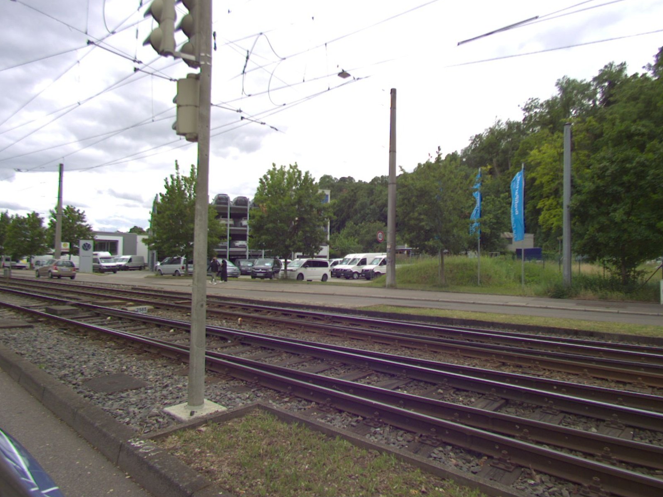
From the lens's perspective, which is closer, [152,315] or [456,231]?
[152,315]

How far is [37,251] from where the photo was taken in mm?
57801

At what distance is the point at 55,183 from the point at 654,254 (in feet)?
164

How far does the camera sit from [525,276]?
26204 mm

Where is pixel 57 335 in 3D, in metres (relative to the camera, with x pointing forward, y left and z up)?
(8.56, 5.50, -1.69)

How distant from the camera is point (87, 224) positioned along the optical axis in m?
52.8

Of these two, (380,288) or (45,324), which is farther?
(380,288)

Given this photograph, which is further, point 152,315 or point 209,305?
point 209,305

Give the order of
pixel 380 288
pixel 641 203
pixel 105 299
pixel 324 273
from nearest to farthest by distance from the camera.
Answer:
pixel 105 299, pixel 641 203, pixel 380 288, pixel 324 273

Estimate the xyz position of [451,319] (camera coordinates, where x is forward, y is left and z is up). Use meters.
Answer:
(9.69, -2.83, -1.62)

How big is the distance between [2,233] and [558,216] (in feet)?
289

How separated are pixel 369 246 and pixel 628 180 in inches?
2153

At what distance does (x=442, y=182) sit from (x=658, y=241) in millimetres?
9735

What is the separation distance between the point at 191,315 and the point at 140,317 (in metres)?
1.74

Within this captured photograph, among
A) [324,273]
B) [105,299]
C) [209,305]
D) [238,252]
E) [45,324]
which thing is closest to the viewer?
[45,324]

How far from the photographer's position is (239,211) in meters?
56.8

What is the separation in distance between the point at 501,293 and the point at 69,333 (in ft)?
60.8

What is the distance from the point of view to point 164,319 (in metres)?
10.9

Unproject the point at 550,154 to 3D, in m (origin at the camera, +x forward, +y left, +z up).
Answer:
(65.02, -35.03, 14.64)

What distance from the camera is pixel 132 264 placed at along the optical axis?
71207mm

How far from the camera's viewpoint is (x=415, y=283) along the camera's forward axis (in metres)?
26.7

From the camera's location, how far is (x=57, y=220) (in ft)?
144

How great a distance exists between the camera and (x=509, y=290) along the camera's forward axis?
2230cm
